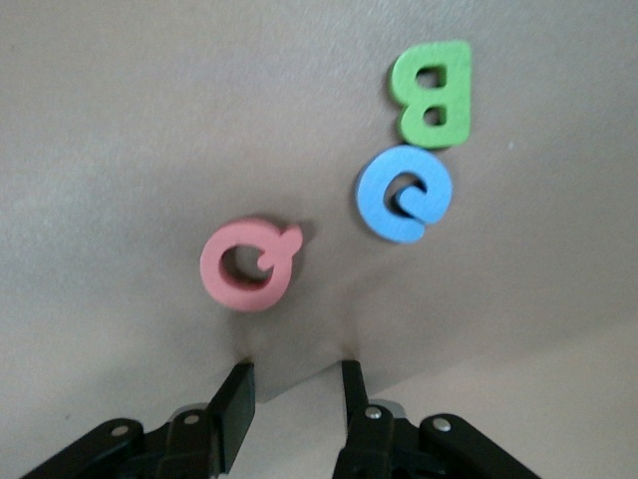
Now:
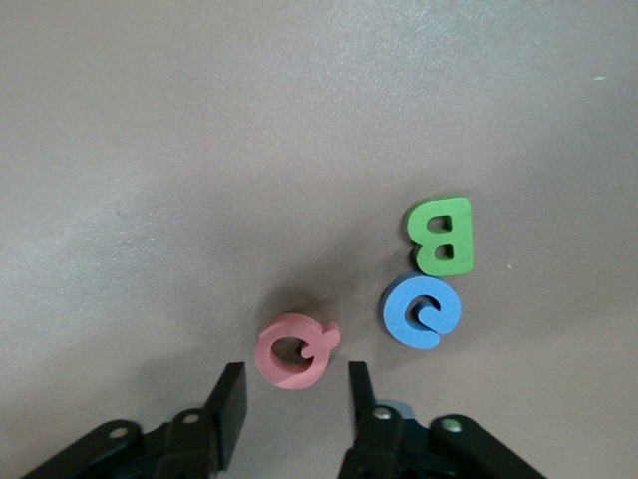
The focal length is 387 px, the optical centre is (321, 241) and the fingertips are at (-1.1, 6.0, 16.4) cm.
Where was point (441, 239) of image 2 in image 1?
[432, 97]
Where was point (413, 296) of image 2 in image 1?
[394, 173]
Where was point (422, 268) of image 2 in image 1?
[407, 136]
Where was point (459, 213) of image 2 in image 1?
[456, 62]
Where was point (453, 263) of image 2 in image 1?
[445, 131]
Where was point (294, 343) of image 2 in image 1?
[250, 256]
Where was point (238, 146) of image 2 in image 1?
out of view
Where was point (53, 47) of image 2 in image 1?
out of view
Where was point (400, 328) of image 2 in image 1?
[377, 215]
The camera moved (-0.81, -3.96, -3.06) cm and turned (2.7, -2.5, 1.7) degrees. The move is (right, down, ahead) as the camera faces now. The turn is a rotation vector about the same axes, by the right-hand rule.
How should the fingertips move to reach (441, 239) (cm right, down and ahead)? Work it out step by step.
Match in image 1: (432, 97)
Lens distortion: small
With the camera's turn undone = (432, 97) rotated by (-2.7, 2.5, -1.7) degrees = (444, 112)
Parallax in y = 112 - 239 = -127 px
Pixels from centre = 112 - 241 = -129 px
Depth = (focal length × move down - pixels from centre × move ahead) / parallax = (387 × (-3.96) - (-129) × (-3.06)) / (-127) = (-1532.52 - 394.74) / (-127) = -1927.26 / (-127) = 15.2 cm
Right of the camera = (x - centre x) × depth / focal length = (441 - 321) × 15.2 / 387 = 4.7 cm
Down from the camera = (y - centre y) × depth / focal length = (239 - 241) × 15.2 / 387 = -0.1 cm
Offset = (right, down, depth) - fingertips = (4.7, -0.1, 15.2) - (-1.1, 6.0, 16.4) = (5.8, -6.1, -1.2) cm
Is that point where the fingertips would close? no
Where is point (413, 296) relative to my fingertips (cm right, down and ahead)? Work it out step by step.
Match in image 1: (394, 173)
Lens distortion: small
With the camera's turn undone = (394, 173) rotated by (-2.7, 2.5, -1.7) degrees = (409, 189)
Parallax in y = 189 - 296 = -107 px
Pixels from centre = 189 - 241 = -52 px
Depth = (focal length × move down - pixels from centre × move ahead) / parallax = (387 × (-3.96) - (-52) × (-3.06)) / (-107) = (-1532.52 - 159.12) / (-107) = -1691.64 / (-107) = 15.8 cm
Right of the camera = (x - centre x) × depth / focal length = (413 - 321) × 15.8 / 387 = 3.8 cm
Down from the camera = (y - centre y) × depth / focal length = (296 - 241) × 15.8 / 387 = 2.2 cm
Offset = (right, down, depth) - fingertips = (3.8, 2.2, 15.8) - (-1.1, 6.0, 16.4) = (4.9, -3.8, -0.6) cm
Is that point where the fingertips would close? no
